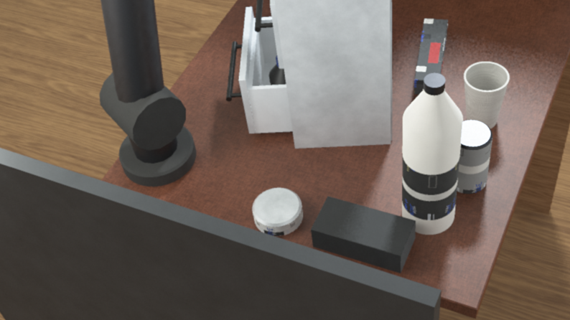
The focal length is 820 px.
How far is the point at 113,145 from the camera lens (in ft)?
9.41

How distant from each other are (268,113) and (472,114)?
0.37 metres

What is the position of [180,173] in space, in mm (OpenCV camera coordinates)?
(-191, 24, 1493)

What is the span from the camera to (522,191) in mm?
2459

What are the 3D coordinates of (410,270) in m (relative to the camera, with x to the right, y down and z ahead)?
(0.204, 0.178, 1.324)

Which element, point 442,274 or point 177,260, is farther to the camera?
point 442,274

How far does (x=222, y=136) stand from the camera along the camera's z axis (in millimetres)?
1565

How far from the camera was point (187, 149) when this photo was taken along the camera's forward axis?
1504 millimetres

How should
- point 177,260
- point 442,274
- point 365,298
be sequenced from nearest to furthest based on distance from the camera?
1. point 365,298
2. point 177,260
3. point 442,274

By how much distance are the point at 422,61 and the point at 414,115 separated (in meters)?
0.42

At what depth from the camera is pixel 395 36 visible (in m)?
1.71

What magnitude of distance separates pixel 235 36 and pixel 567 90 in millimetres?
905

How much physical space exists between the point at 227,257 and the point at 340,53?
22.74 inches

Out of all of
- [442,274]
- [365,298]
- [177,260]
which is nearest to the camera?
[365,298]

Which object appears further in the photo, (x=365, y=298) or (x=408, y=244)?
(x=408, y=244)

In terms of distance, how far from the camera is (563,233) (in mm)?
2435

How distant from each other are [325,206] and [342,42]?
0.892 feet

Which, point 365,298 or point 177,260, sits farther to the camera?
point 177,260

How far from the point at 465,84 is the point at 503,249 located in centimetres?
110.0

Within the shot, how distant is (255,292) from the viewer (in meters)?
0.90

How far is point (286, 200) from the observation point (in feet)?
4.59

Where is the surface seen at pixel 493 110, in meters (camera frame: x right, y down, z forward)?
(0.371, -0.089, 1.462)

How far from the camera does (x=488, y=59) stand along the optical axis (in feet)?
5.35
